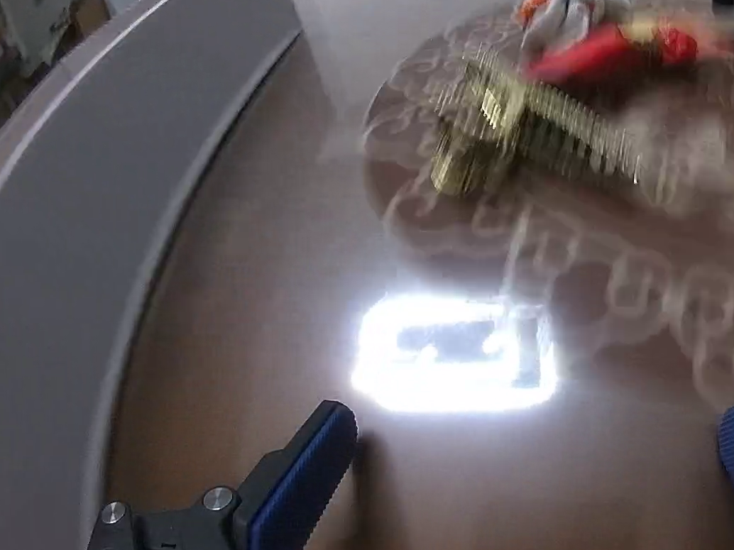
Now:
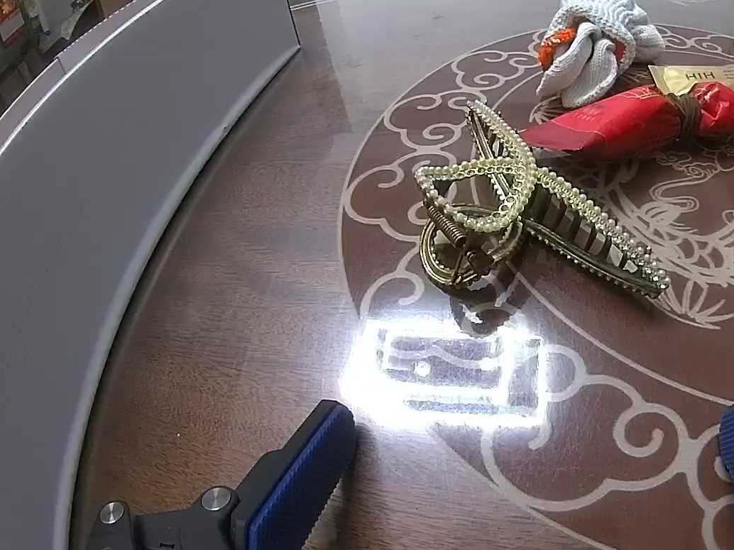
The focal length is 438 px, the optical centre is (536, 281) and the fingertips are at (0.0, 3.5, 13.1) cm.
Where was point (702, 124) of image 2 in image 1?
[664, 63]
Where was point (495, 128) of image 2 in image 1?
[488, 70]
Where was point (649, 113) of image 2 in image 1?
[619, 55]
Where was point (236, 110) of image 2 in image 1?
[245, 91]
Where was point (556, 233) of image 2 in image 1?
[543, 147]
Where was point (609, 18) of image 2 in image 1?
out of view
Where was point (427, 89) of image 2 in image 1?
[424, 55]
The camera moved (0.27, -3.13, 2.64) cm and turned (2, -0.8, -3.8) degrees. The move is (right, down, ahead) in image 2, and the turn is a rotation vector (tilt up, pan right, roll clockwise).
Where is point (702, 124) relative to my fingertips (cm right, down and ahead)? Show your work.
Same point in image 1: (664, 63)
Lens distortion: too large to triangulate
Estimated depth ~ 17.9 cm
Right of the camera ~ 7.5 cm
Down from the camera ~ -7.1 cm
Offset = (right, down, depth) - fingertips = (7.5, -7.1, 17.9) - (0.0, 3.5, 13.1) = (7.5, -10.6, 4.8) cm
Would closing now pinch that exact spot? no
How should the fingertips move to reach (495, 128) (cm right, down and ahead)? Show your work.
Same point in image 1: (488, 70)
Lens distortion: too large to triangulate
Estimated depth ~ 14.7 cm
Right of the camera ~ -1.5 cm
Down from the camera ~ -5.4 cm
Offset = (right, down, depth) - fingertips = (-1.5, -5.4, 14.7) - (0.0, 3.5, 13.1) = (-1.5, -8.9, 1.6) cm
Would closing now pinch that exact spot? no
